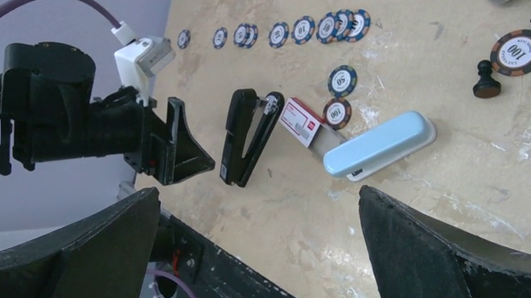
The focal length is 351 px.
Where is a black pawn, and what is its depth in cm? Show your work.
Pixel: (486, 82)
Edges: (487, 60), (487, 98)
Apparent size = 98 - 60 = 38 px
Physical size ≈ 3.4 cm
Distance from the camera = focal length · physical size / apparent size = 351 · 3.4 / 38 = 31.4 cm
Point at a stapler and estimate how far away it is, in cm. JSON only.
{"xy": [246, 138], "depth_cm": 50.8}
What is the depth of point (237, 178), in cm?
52.1
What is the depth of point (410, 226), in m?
0.099
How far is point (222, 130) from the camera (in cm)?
59.5
